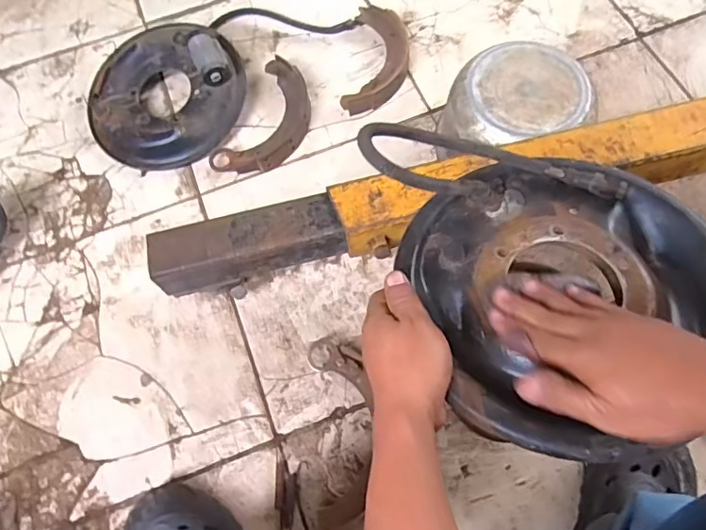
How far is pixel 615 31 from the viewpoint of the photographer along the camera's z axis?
92.2cm

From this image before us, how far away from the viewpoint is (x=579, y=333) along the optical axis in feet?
1.182

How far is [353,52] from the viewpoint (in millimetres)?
940

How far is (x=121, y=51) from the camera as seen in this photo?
0.909 meters

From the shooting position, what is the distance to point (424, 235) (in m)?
0.460

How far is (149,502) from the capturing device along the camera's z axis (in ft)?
2.021

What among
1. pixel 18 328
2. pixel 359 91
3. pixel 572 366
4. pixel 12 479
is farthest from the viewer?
pixel 359 91

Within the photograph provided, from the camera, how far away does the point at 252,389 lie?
28.37 inches

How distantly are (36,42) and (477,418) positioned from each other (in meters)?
1.045

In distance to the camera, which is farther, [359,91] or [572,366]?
[359,91]

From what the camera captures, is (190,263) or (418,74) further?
(418,74)

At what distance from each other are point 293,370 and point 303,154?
355mm

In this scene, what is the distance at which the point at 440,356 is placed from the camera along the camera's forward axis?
375mm

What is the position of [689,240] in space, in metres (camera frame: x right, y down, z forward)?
(0.282, -0.020, 0.442)

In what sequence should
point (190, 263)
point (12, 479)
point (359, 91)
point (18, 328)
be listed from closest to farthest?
point (190, 263), point (12, 479), point (18, 328), point (359, 91)

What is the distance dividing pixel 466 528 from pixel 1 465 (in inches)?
24.06

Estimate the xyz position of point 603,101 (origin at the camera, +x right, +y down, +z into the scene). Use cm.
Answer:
(41.6, -27.1, 88.0)

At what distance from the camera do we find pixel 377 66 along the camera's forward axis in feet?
3.023

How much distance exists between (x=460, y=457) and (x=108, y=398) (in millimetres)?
480

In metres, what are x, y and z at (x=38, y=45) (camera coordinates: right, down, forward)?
(-0.578, -0.402, 0.982)

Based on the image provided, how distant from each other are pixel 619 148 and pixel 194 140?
61.5cm

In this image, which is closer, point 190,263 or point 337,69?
point 190,263

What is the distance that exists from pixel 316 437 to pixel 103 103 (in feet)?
2.049
